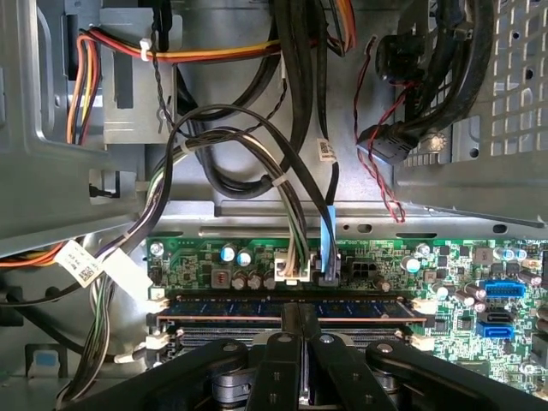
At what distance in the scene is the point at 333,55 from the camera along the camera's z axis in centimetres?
20.3

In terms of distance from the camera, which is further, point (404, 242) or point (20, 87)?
point (404, 242)

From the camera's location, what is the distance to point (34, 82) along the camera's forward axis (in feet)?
0.35

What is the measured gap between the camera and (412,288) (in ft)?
0.66

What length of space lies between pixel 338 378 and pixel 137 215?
0.13 meters

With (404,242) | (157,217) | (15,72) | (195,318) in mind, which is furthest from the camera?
(404,242)

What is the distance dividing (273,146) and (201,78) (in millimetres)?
61

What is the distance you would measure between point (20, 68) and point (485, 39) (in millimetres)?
146

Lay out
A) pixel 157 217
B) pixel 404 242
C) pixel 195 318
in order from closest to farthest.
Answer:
pixel 157 217 < pixel 195 318 < pixel 404 242

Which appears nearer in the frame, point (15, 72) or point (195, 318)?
point (15, 72)

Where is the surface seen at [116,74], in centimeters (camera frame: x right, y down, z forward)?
(-7.0, -6.0, 15.0)

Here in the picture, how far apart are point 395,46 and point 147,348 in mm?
207

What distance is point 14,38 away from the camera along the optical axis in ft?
0.33

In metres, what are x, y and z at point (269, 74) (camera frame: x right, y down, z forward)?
(-0.003, -0.067, 0.168)

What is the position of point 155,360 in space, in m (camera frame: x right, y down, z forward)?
(-0.067, 0.085, 0.190)

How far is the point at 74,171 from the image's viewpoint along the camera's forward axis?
130mm

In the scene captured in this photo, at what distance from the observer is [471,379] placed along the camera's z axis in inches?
3.41

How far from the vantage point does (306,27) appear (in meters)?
0.13

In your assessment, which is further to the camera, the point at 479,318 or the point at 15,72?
the point at 479,318

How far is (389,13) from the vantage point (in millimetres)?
201

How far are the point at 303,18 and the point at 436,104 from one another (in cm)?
7.0

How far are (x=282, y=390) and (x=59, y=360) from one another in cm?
20.4

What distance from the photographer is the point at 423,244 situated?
19.9 cm
